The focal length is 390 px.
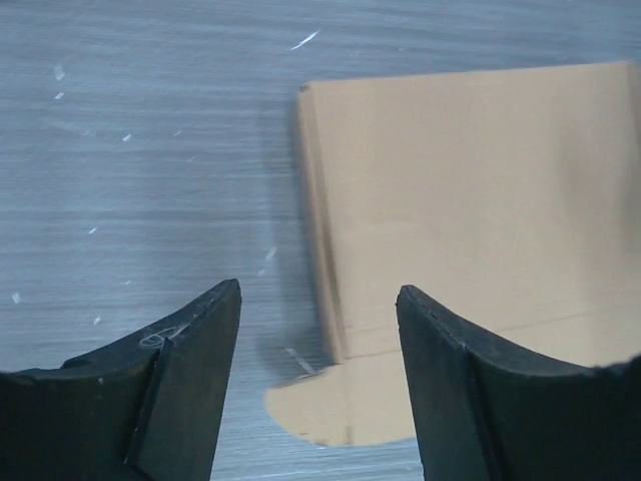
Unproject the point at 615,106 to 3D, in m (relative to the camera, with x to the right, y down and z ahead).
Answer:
(0.219, -0.101, 0.289)

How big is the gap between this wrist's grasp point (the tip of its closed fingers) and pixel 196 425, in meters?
0.065

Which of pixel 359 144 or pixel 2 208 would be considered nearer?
pixel 359 144

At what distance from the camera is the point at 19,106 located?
28.2 cm

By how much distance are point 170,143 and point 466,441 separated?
286 millimetres

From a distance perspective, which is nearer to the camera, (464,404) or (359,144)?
(464,404)

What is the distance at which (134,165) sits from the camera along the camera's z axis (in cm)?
29.3

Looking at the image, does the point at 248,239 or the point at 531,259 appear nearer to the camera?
the point at 531,259

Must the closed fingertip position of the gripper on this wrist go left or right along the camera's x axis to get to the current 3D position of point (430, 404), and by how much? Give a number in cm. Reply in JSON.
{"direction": "right", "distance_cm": 3.2}

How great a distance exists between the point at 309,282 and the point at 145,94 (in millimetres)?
190

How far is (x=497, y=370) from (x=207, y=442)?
0.082 metres

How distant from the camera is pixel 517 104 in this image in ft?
0.901

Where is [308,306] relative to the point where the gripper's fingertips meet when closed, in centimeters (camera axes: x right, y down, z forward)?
(-0.7, 3.3, 16.0)

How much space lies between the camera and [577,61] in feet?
1.167

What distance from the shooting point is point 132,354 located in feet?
0.259

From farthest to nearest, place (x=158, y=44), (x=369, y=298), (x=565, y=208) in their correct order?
(x=158, y=44)
(x=565, y=208)
(x=369, y=298)

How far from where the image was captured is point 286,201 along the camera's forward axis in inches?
12.19

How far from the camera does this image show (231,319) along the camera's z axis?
0.137m

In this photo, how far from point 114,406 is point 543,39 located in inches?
16.83

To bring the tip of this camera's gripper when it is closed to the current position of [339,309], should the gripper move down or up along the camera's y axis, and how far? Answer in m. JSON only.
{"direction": "down", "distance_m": 0.026}

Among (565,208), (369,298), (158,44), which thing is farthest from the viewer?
(158,44)

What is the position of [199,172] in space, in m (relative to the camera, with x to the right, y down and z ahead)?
(-0.093, -0.053, 0.300)

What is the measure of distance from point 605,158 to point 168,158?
325mm

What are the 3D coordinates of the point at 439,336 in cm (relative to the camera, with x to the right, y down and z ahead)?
(2.9, 2.3, 9.6)

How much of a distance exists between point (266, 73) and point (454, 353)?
28.5cm

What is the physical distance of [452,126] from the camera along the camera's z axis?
266mm

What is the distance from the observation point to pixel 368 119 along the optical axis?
0.257 m
